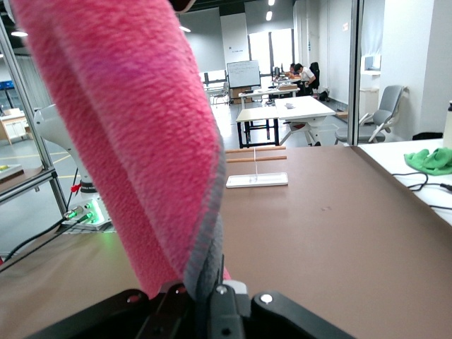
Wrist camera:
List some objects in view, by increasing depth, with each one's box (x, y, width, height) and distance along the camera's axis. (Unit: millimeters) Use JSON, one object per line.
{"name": "green cloth", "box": [404, 148, 48, 27], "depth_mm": 1006}
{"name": "white table", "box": [359, 139, 93, 86], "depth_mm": 1209}

